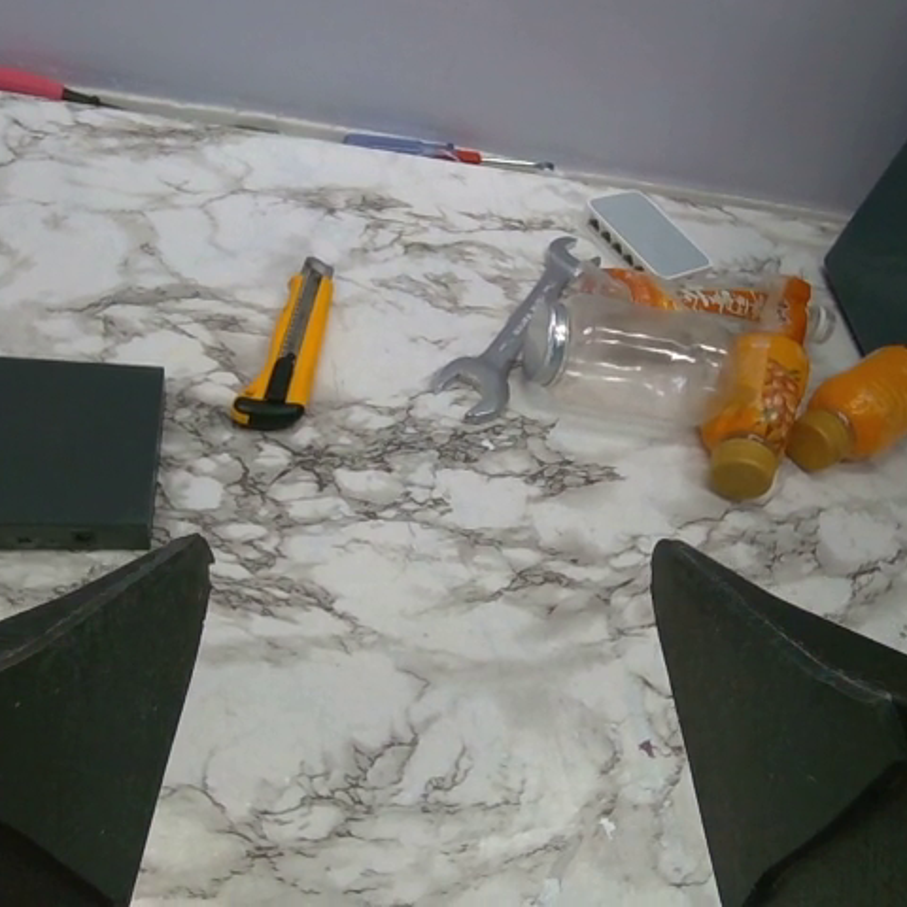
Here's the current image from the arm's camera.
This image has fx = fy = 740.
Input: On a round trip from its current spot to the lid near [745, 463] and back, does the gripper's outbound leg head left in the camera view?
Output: no
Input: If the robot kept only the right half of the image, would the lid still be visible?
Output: yes
